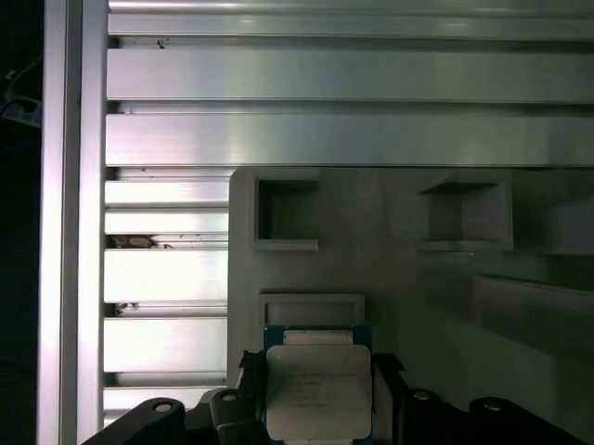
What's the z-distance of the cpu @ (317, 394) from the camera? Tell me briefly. Roughly 14.2 centimetres.
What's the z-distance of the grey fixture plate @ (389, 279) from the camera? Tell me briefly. Roughly 21.0 centimetres.
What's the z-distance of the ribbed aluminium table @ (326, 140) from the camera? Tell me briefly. Roughly 21.8 centimetres.
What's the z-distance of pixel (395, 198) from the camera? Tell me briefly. Roughly 21.2 centimetres.
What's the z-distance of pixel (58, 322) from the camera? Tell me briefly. Roughly 20.9 centimetres.
